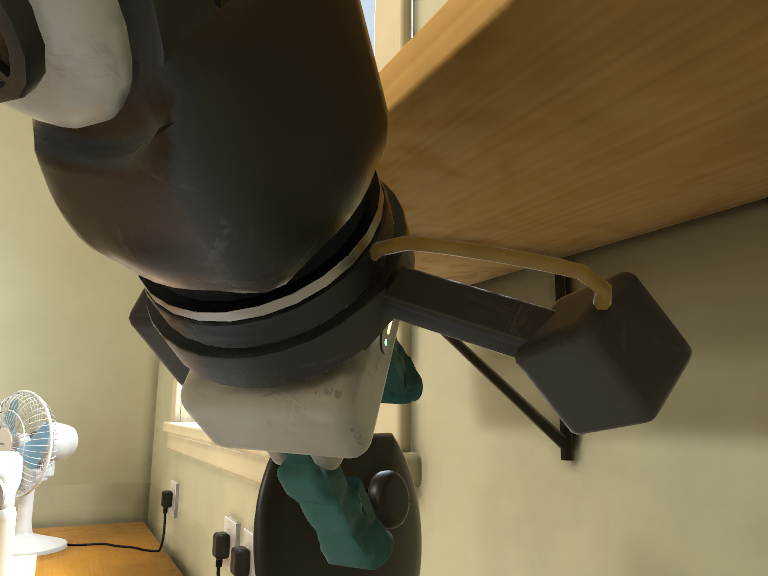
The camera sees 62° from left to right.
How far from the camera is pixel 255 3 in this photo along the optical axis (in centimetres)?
10.1

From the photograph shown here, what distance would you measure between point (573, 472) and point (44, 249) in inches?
81.73

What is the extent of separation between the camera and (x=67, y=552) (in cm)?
160.9

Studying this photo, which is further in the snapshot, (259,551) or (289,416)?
(259,551)

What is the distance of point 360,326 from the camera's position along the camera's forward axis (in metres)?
0.147

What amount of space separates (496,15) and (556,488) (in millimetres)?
328

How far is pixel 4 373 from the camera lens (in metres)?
1.965

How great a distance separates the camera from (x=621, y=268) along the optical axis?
0.381m

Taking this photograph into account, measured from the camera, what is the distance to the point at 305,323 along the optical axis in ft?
0.464

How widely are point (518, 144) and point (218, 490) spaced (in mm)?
1152

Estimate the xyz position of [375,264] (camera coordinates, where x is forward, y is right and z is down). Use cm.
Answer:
(14.8, -0.2, -0.5)

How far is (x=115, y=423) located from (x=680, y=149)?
84.11 inches

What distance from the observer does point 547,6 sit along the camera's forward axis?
0.162 meters

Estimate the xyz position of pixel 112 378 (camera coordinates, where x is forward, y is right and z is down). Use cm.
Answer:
(209.7, -88.6, 29.5)

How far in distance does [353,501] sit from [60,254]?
85.15 inches

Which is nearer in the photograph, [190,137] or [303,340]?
[190,137]

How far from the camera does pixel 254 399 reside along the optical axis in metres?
0.157

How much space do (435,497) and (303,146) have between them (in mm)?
473

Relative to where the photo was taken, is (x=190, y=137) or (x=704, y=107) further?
(x=704, y=107)

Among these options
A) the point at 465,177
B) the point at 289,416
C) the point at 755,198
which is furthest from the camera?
the point at 755,198

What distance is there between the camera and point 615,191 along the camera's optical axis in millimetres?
297

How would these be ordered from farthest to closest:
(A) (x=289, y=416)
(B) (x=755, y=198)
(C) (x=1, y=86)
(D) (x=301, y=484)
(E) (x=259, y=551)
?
(B) (x=755, y=198) → (E) (x=259, y=551) → (D) (x=301, y=484) → (A) (x=289, y=416) → (C) (x=1, y=86)

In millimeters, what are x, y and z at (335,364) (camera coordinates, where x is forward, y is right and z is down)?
(150, -11, 18)
